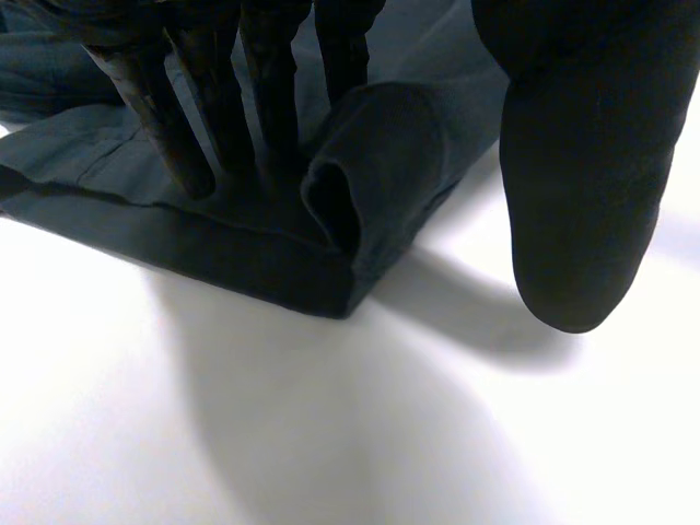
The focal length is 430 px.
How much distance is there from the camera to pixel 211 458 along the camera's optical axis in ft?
0.712

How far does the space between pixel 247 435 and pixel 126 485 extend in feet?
0.209

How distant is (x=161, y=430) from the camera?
0.749 ft

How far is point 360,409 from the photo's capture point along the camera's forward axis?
0.729 feet

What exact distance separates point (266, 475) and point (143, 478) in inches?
2.50

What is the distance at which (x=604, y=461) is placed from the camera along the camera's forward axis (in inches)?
7.79

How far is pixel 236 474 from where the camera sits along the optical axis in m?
0.212

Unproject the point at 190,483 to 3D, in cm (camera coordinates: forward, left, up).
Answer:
(21.1, 8.0, -10.8)

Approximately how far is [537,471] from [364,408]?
86 millimetres

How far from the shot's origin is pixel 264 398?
231 mm

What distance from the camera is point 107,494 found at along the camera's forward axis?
212mm

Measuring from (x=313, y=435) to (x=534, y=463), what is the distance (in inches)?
4.20

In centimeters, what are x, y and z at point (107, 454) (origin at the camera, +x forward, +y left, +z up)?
(22.3, 12.8, -9.9)

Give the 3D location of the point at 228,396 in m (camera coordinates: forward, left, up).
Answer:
(0.234, 0.067, -0.071)

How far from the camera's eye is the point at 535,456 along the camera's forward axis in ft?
0.659

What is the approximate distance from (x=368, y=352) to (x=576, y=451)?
112 millimetres

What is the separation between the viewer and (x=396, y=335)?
244mm

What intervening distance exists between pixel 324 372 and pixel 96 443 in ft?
0.416
